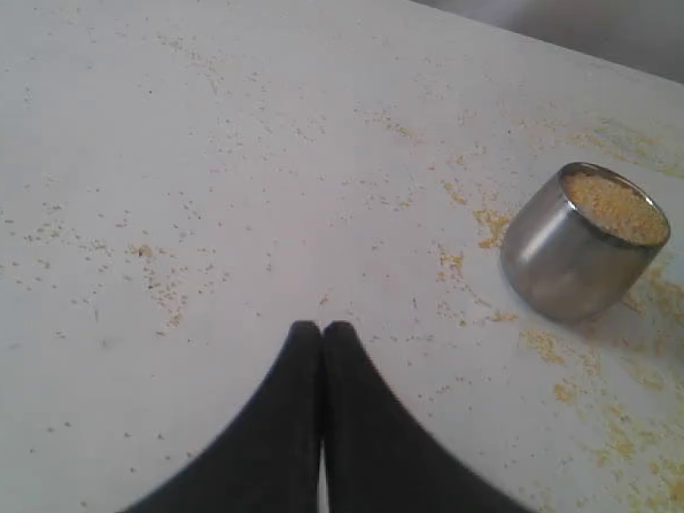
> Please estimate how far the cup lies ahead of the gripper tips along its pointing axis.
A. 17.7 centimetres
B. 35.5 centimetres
A
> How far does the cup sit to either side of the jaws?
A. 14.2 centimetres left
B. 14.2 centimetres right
B
